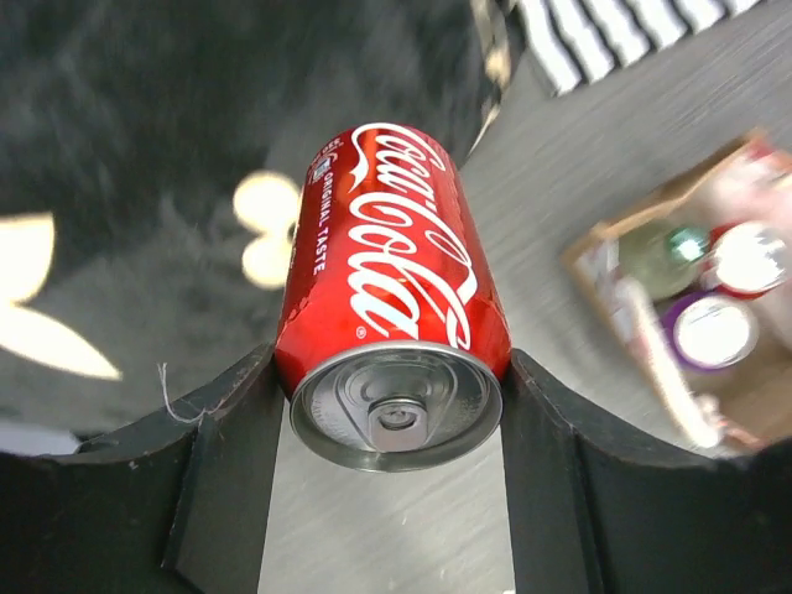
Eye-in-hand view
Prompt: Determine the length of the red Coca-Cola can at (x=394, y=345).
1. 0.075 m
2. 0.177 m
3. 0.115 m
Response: 3. 0.115 m

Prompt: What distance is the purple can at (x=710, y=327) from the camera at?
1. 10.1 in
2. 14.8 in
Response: 2. 14.8 in

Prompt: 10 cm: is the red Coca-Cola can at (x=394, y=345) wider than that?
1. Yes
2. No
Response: 2. No

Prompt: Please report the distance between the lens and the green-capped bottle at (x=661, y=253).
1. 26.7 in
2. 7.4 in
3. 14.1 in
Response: 3. 14.1 in

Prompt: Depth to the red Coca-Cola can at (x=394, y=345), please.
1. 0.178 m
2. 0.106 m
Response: 2. 0.106 m

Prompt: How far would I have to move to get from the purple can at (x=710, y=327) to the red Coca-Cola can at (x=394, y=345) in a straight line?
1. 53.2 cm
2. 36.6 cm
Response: 2. 36.6 cm

